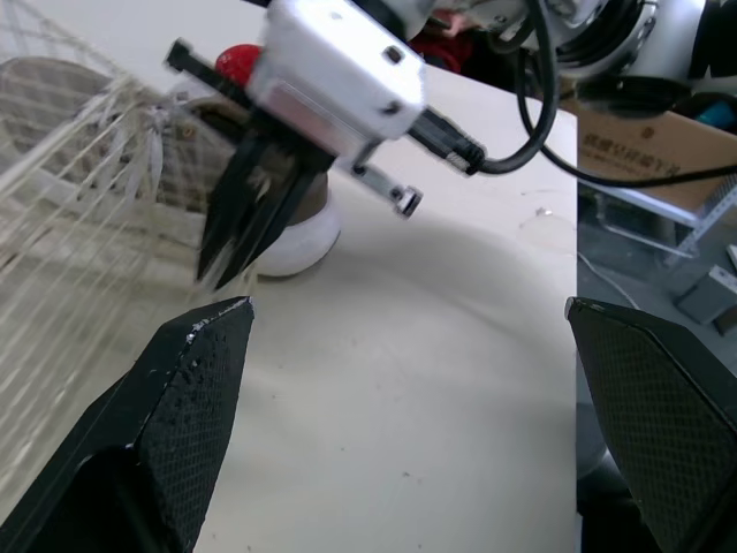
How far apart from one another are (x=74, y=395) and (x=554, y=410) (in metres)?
0.281

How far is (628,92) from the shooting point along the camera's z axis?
274mm

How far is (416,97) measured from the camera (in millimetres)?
142

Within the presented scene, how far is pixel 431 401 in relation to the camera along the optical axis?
27.9 cm

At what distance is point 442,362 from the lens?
0.984ft

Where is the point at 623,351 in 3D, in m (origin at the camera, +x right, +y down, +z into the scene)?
(0.044, 0.013, 0.080)

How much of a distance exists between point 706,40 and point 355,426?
29.6cm

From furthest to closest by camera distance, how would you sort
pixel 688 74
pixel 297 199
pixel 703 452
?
pixel 688 74 > pixel 297 199 > pixel 703 452

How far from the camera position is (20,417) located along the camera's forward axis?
0.224 meters

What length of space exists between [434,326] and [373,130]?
191 mm

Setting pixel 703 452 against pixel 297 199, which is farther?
pixel 297 199

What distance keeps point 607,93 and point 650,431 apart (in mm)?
271

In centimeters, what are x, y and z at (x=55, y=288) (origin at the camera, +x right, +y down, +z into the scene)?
(-18.9, 0.8, 27.1)

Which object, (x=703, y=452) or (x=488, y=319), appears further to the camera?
(x=488, y=319)

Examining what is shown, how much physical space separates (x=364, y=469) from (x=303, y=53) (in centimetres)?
20.1

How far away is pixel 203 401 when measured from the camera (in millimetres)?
72

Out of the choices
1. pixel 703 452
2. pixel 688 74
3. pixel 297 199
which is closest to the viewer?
pixel 703 452

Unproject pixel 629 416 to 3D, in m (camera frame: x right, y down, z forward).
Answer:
(0.044, 0.024, 0.077)

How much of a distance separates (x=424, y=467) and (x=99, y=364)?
18.8 centimetres

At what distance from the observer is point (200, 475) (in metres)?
0.071

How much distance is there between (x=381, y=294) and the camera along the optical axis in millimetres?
327

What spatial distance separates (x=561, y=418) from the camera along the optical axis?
29.1cm

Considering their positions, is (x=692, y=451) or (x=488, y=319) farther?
(x=488, y=319)
